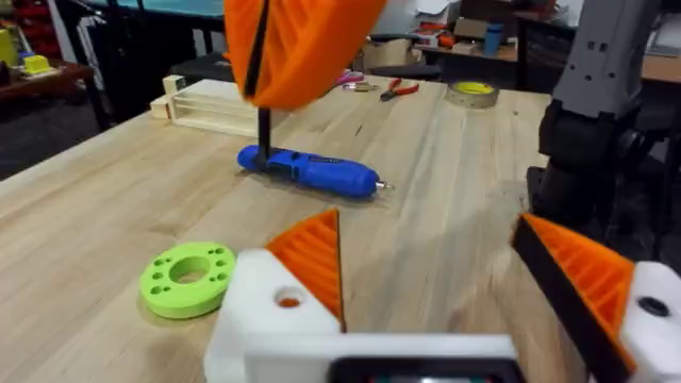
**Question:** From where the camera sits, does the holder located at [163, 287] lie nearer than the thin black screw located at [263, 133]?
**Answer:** no

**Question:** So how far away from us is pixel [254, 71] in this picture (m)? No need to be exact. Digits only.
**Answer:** 0.14

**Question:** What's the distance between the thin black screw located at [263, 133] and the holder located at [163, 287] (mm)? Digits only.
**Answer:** 261

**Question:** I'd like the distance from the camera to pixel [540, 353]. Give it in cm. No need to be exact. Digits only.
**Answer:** 32

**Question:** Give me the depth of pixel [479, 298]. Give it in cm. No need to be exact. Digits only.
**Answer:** 37

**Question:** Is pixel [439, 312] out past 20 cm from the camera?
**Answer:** yes

